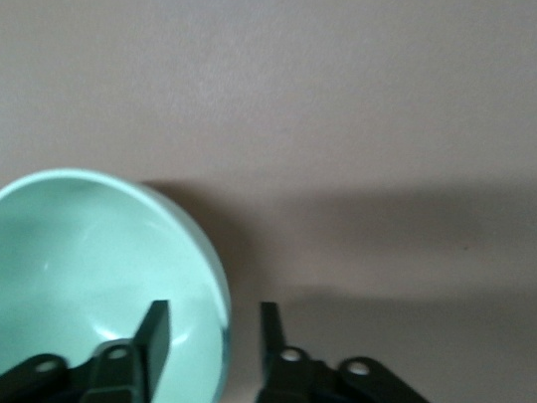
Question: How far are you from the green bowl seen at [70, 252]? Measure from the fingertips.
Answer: 9.6 cm.

